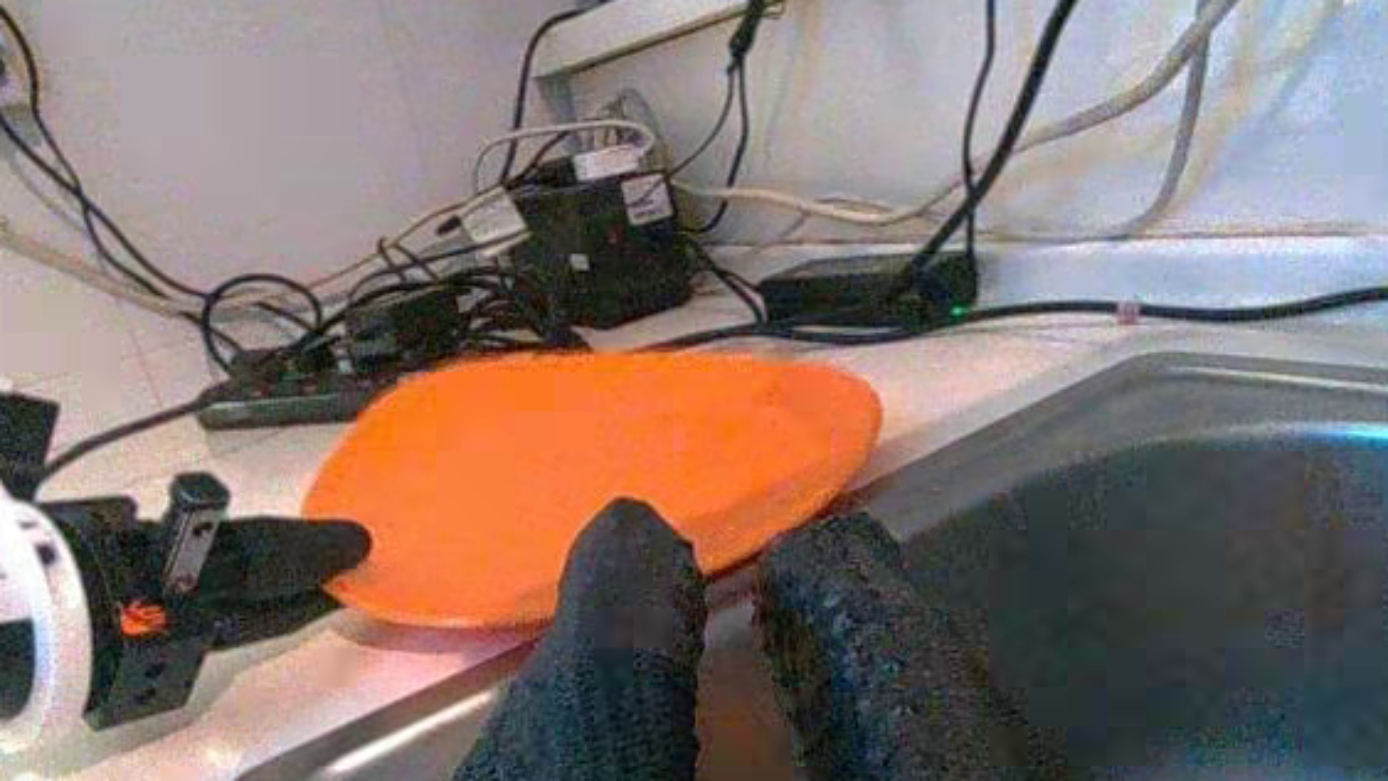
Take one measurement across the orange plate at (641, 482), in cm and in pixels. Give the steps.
True size ≈ 22.1 cm
Opposite edges: (306, 504), (860, 469)
Size in pixels = √((860 − 306)² + (504 − 469)²) = 555 px
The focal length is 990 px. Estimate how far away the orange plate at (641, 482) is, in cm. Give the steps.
Depth = focal length × true size ÷ size in pixels = 990 × 22.1 ÷ 555 = 39.4 cm
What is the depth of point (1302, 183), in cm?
42.5
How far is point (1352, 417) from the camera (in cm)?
34.2
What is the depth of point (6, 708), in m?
0.254
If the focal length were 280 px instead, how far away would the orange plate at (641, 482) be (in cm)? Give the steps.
Depth = focal length × true size ÷ size in pixels = 280 × 22.1 ÷ 555 = 11.1 cm
